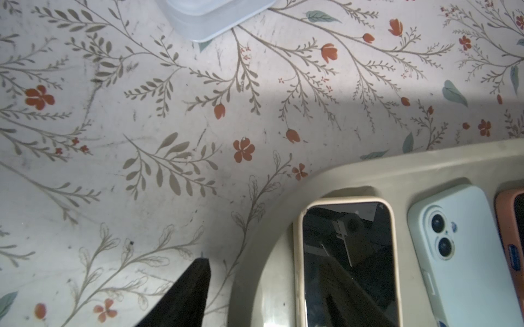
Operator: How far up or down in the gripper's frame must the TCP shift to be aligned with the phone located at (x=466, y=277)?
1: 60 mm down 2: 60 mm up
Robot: 1
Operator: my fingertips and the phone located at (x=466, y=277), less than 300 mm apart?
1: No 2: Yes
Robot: 2
